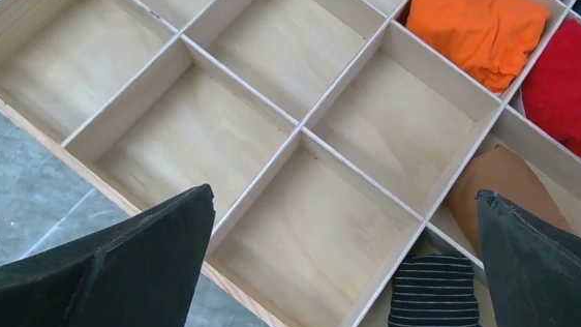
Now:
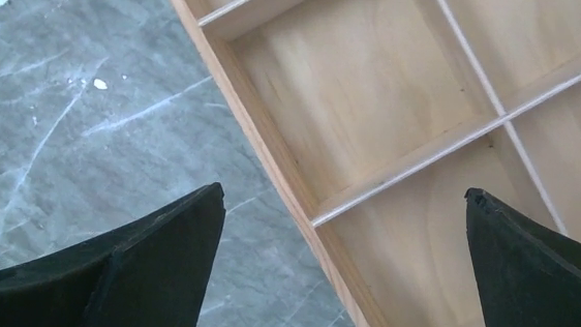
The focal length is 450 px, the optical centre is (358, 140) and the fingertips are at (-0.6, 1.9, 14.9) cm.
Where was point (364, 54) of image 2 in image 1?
[200, 132]
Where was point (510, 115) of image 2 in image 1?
[302, 122]
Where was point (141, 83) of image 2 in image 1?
[28, 222]
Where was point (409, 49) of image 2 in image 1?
[230, 116]
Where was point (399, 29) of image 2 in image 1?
[218, 106]
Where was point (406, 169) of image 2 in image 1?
[249, 185]
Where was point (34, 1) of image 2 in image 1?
out of view
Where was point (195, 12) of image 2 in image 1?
[58, 141]
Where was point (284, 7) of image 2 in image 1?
[129, 123]
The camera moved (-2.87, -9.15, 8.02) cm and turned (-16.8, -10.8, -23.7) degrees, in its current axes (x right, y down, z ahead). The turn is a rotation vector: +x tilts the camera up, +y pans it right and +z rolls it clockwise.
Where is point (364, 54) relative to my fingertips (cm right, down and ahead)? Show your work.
Match in image 1: (200, 132)
Lens distortion: small
Corrected for the turn = (200, 132) rotated by (16.8, 10.8, 23.7) degrees = (326, -46)
Disparity in y = -46 − 54 = -100 px
Pixels from centre = -46 − 140 = -186 px
Depth = (focal length × move down − pixels from centre × move ahead) ÷ disparity = (450 × (-9.15) − (-186) × 8.02) ÷ (-100) = (-4117.5 − (-1491.72)) ÷ (-100) = -2625.78 ÷ (-100) = 26.3 cm
Right of the camera = (x − centre x) × depth ÷ focal length = (364 − 358) × 26.3 ÷ 450 = 0.4 cm
Down from the camera = (y − centre y) × depth ÷ focal length = (54 − 140) × 26.3 ÷ 450 = -5.0 cm
From the fingertips = (right, down, depth) − fingertips = (0.4, -5.0, 26.3) − (-0.6, 1.9, 14.9) = (1.0, -6.9, 11.4) cm
Between the fingers? no
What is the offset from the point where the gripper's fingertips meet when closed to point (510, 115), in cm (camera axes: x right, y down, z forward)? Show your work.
Match in image 1: (302, 122)
Lens distortion: small
Corrected for the turn = (302, 122) rotated by (16.8, 10.8, 23.7) degrees = (425, -17)
Disparity in y = -17 − 115 = -132 px
Pixels from centre = -17 − 140 = -157 px
Depth = (focal length × move down − pixels from centre × move ahead) ÷ disparity = (450 × (-9.15) − (-157) × 8.02) ÷ (-132) = (-4117.5 − (-1259.14)) ÷ (-132) = -2858.36 ÷ (-132) = 21.7 cm
Right of the camera = (x − centre x) × depth ÷ focal length = (510 − 358) × 21.7 ÷ 450 = 7.3 cm
Down from the camera = (y − centre y) × depth ÷ focal length = (115 − 140) × 21.7 ÷ 450 = -1.2 cm
From the fingertips = (right, down, depth) − fingertips = (7.3, -1.2, 21.7) − (-0.6, 1.9, 14.9) = (7.9, -3.1, 6.8) cm
Between the fingers? no
